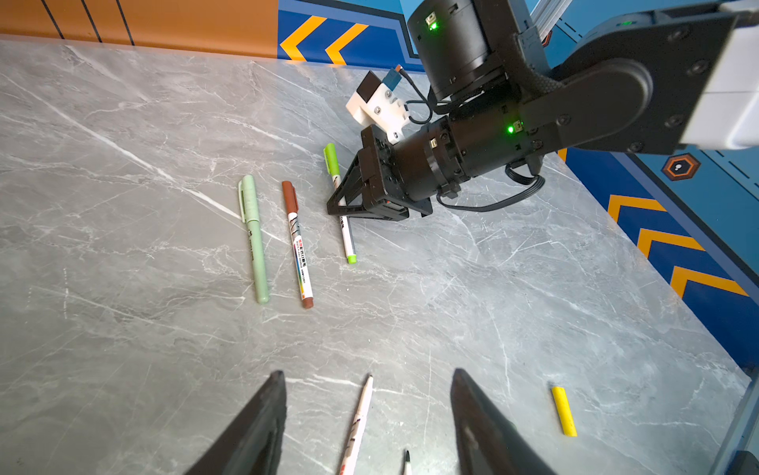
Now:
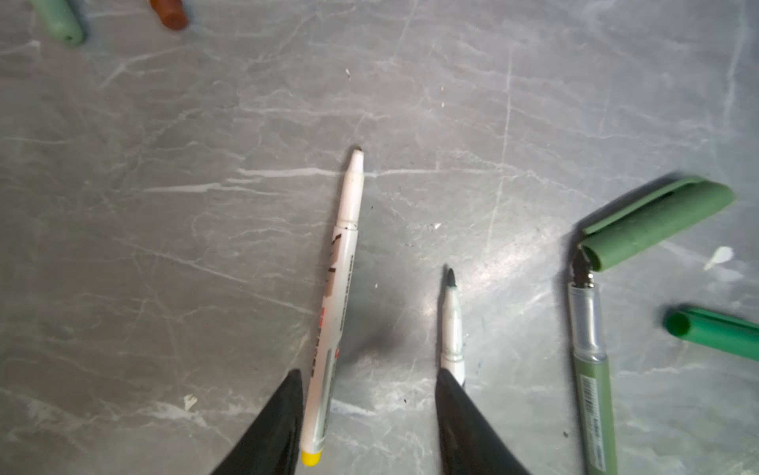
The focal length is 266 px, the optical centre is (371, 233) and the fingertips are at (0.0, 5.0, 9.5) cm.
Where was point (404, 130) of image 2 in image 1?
[389, 370]
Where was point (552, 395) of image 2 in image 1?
out of view
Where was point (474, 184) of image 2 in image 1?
[418, 403]
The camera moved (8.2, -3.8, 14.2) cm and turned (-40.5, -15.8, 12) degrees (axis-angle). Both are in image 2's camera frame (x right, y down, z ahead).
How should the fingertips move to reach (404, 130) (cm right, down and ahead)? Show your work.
Same point in image 1: (389, 370)
Lens distortion: small
Without the rotation = (389, 370) rotated by (40.5, 15.8, -12) degrees = (472, 158)
Disparity in x = 472 − 404 = 68 px
Pixels from centre = 472 − 371 = 101 px
Depth = (focal length × move right − pixels from centre × move ahead) / disparity = (266 × 8.2 − 101 × 14.2) / 68 = (2181.2 − 1434.2) / 68 = 747 / 68 = 11.0 cm
Right of the camera ≈ 1.4 cm
Down from the camera ≈ -4.0 cm
From the fingertips = (right, down, depth) − fingertips = (1.4, -4.0, 11.0) − (0.0, 5.0, 9.5) = (1.4, -9.0, 1.5) cm
Would the fingertips close on that exact spot? no
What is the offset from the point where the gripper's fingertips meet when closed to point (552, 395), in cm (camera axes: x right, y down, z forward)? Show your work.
Same point in image 1: out of view, so can't triangulate
Depth by eye ≈ 12.5 cm
Right of the camera ≈ 8.5 cm
Down from the camera ≈ 7.2 cm
From the fingertips = (right, down, depth) − fingertips = (8.5, 7.2, 12.5) − (0.0, 5.0, 9.5) = (8.5, 2.2, 3.0) cm
Would the fingertips close on that exact spot? no
